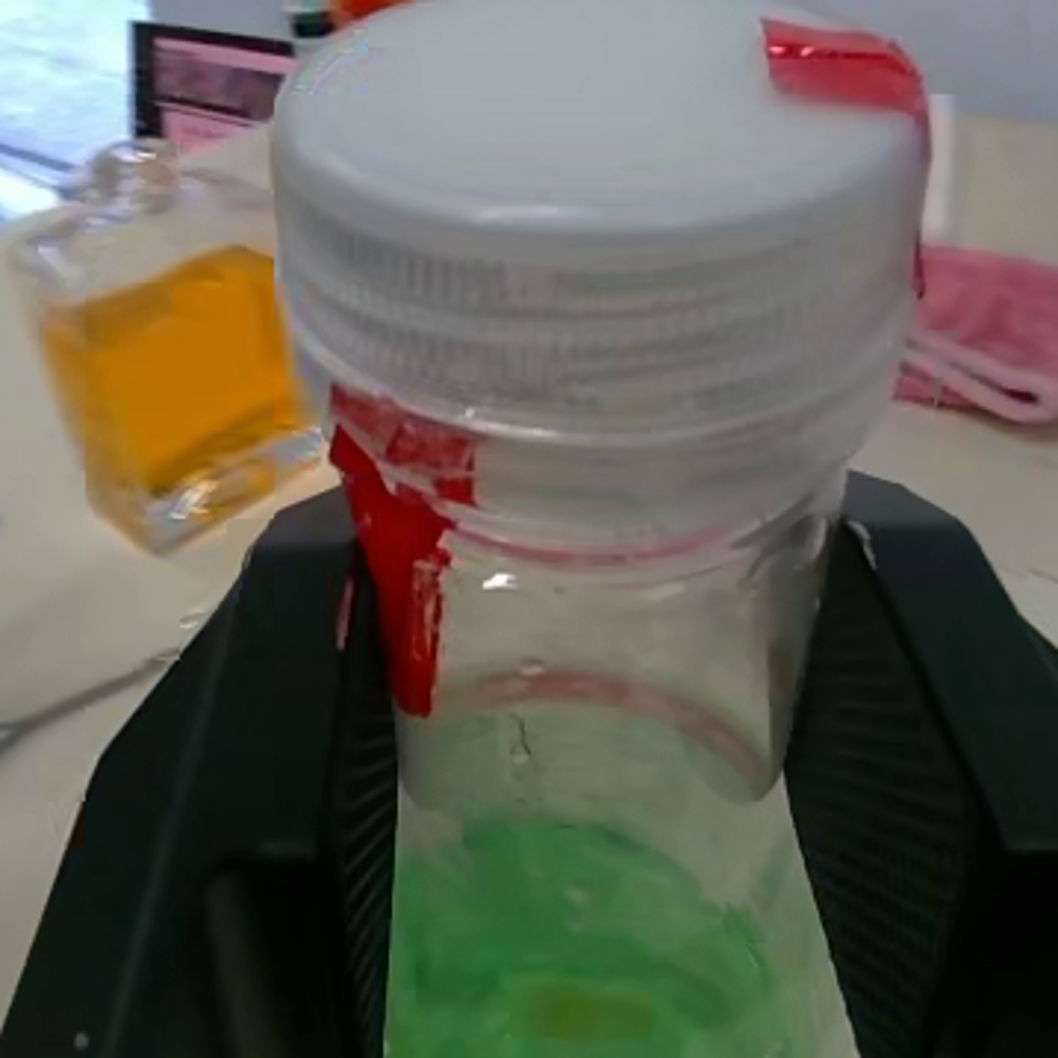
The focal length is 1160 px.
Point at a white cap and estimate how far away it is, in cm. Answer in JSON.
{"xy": [570, 234], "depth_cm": 5.7}
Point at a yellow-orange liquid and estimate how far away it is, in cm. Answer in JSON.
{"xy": [172, 372], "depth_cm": 41.1}
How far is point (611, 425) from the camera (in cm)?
6.0
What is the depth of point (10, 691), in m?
0.382
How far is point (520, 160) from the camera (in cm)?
6.0
